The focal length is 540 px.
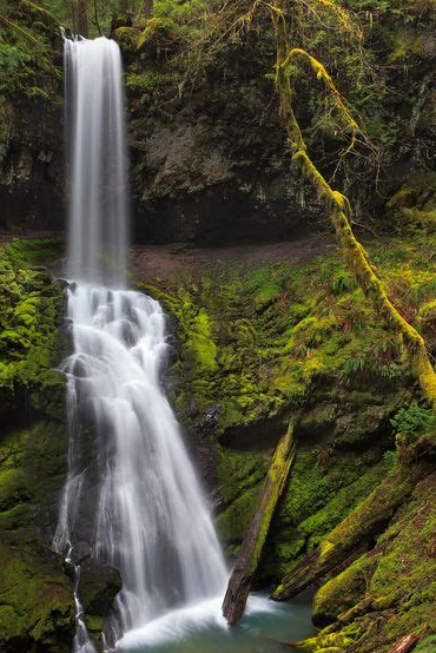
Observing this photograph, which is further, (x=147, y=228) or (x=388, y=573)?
(x=147, y=228)

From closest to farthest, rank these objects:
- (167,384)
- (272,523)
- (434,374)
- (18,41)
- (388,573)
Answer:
(388,573) < (434,374) < (272,523) < (167,384) < (18,41)

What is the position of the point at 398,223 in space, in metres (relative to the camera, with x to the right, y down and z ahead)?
(4.18, -2.37, 12.64)

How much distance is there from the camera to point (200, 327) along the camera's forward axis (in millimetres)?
11540

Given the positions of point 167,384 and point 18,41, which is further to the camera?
point 18,41

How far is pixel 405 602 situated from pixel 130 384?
5.82m

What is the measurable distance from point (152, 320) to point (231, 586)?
18.7ft

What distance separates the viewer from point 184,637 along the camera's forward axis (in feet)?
21.9

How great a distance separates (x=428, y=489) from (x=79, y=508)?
4902 millimetres

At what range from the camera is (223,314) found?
11.9 m

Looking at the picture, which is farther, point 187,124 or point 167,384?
point 187,124

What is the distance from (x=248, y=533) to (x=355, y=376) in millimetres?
3093

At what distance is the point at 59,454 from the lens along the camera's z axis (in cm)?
824

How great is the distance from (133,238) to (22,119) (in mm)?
3769

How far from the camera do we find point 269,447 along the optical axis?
9373 mm

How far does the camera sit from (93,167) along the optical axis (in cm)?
1374

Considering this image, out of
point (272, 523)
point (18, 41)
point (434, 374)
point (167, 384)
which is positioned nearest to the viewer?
point (434, 374)

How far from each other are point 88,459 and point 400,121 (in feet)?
34.2

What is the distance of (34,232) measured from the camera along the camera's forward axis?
44.0 feet

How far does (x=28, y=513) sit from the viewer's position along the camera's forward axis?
7.46 metres

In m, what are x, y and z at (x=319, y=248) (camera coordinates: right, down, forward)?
(2.47, -1.89, 13.24)

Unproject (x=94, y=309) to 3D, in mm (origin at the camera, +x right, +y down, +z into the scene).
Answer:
(-2580, -351, 11313)

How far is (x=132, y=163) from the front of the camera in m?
13.9
